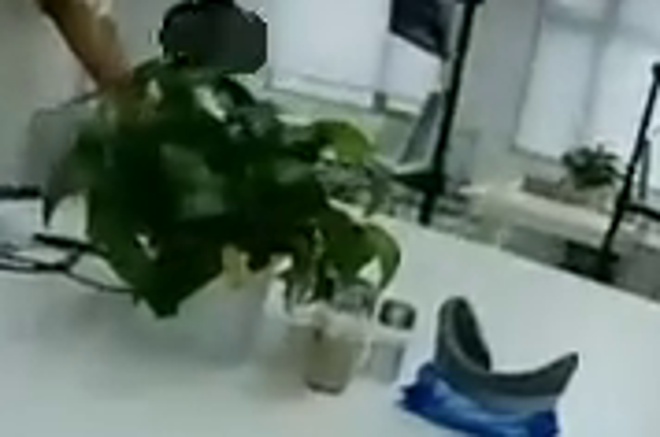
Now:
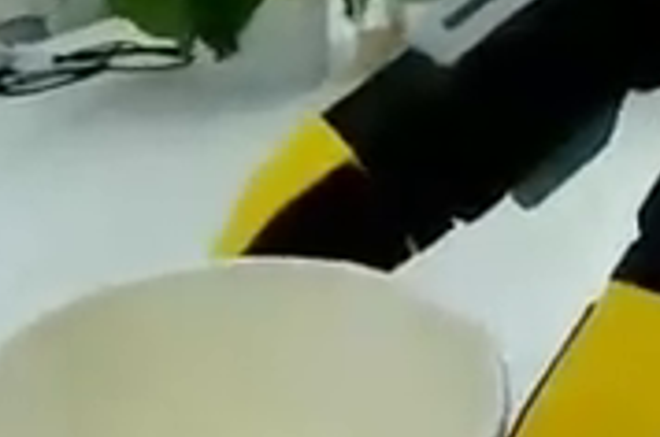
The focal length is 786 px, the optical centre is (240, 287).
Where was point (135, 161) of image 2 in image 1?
[58, 396]
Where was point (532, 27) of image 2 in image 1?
moved
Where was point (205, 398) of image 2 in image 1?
out of view
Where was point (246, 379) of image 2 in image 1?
out of view
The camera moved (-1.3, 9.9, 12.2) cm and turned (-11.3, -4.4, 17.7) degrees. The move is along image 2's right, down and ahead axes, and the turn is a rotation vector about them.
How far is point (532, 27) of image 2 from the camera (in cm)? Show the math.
Same point in image 1: it moved, so can't triangulate
Depth by eye: about 12.6 cm
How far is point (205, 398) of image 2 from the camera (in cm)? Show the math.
Same point in image 1: out of view, so can't triangulate
Depth by eye: about 11.7 cm
